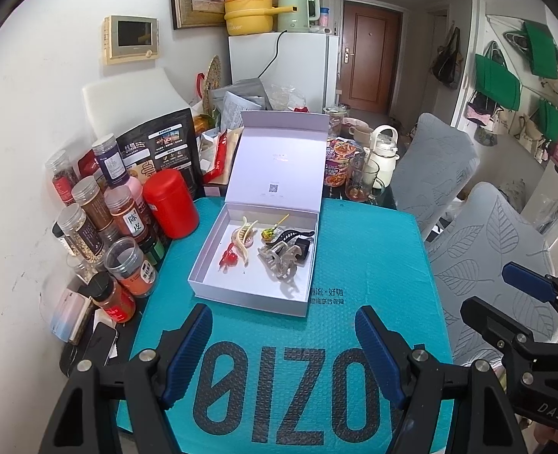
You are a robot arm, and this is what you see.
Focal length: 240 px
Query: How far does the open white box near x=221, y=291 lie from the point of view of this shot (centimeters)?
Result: 40.3
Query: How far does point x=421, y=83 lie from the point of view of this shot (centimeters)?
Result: 224.3
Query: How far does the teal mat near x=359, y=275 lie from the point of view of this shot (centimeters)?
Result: 46.7
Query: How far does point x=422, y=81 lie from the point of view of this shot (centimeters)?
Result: 221.2
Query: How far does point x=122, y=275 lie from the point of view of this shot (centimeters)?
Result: 37.8
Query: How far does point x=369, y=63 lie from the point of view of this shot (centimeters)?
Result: 291.8
